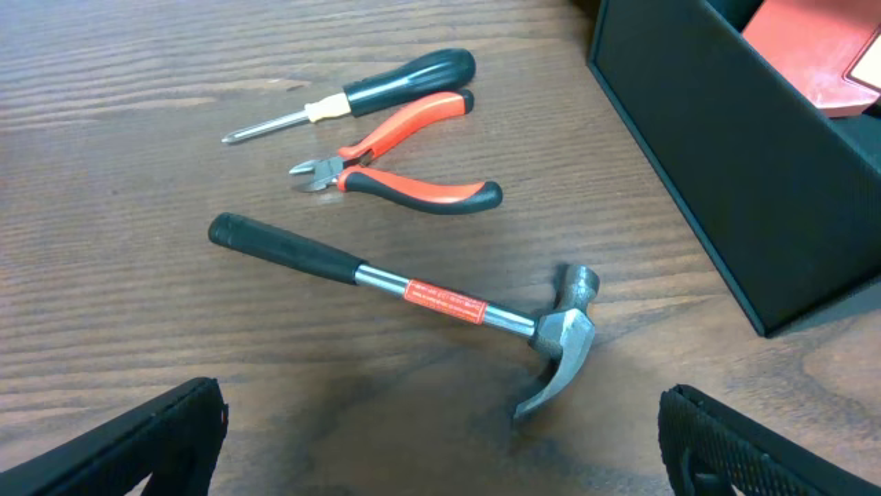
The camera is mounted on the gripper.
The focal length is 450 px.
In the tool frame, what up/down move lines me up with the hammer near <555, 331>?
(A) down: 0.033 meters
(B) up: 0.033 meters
(A)
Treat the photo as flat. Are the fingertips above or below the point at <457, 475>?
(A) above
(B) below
(A)
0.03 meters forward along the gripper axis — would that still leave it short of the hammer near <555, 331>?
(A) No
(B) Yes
(B)
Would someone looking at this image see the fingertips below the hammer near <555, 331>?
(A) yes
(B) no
(A)
